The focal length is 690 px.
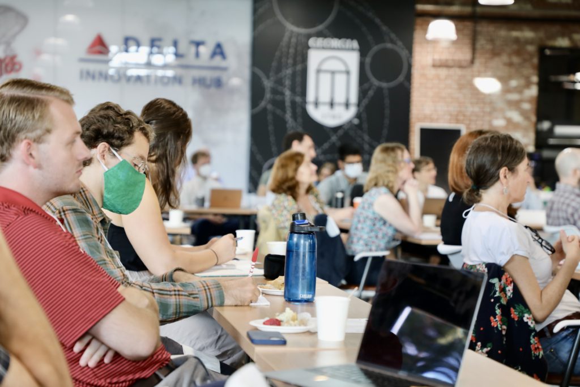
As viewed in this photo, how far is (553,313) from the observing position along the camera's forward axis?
275 centimetres

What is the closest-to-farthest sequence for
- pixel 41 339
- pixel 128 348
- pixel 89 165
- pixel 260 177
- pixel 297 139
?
pixel 41 339 < pixel 128 348 < pixel 89 165 < pixel 297 139 < pixel 260 177

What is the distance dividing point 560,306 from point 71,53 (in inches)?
318

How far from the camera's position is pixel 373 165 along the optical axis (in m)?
5.14

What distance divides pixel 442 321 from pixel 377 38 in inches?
359

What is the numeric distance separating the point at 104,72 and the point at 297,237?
8.04 meters

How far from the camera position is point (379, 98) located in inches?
397

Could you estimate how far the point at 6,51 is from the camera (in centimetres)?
923

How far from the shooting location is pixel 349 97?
1000 cm

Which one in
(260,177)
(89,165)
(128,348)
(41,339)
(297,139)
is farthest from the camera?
(260,177)

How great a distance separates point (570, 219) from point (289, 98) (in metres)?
5.25

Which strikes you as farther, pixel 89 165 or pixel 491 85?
pixel 491 85

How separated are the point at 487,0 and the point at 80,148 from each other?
21.8ft

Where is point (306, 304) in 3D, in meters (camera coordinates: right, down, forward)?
(0.05, 0.32, 2.02)

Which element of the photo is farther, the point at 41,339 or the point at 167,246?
the point at 167,246

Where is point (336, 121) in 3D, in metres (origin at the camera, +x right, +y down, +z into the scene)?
(0.67, -1.04, 9.99)

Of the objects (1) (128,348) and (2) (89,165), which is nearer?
(1) (128,348)

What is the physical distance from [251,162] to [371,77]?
2171mm

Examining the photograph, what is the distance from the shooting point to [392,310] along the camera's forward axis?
1420 mm

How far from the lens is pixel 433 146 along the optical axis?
35.0 ft

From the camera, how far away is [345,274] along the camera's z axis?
4.78 metres

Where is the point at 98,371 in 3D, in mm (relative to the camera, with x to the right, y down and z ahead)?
(-423, 394, 1526)

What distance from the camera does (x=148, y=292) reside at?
179cm
